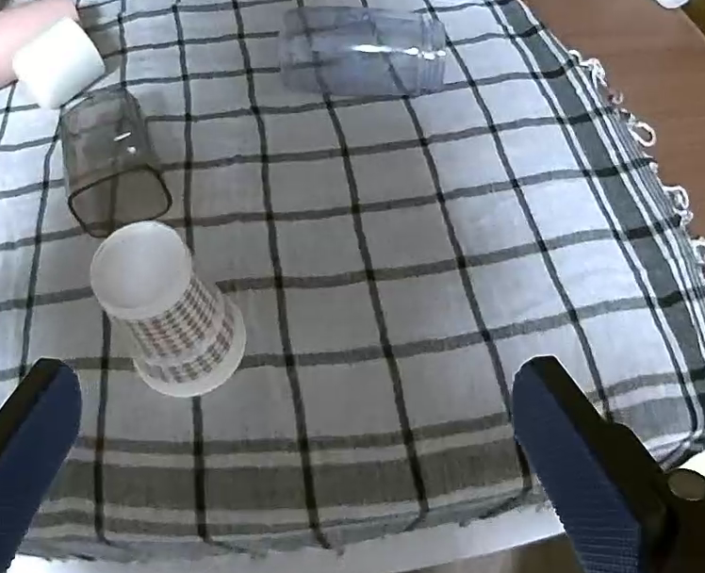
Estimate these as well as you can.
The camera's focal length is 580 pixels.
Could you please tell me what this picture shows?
The picture shows several cups or similar containers on a checked grey-and-white cloth, with the gripper's dark fingers visible at the edges.
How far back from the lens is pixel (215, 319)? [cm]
Approx. 30.9 cm
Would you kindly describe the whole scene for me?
A fringed white cloth with dark checked lines covers a surface, and a brown area is visible beyond it at the upper right. On the cloth are a patterned white cup or stacked cups, a smoky see-through container and a clear bluish one lying on its side, with white and pink items at the upper left. Two dark gripper fingers reach in from the left and right sides.
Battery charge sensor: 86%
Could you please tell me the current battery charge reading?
The battery charge reading is 86%.
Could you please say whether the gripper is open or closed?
The gripper is open.
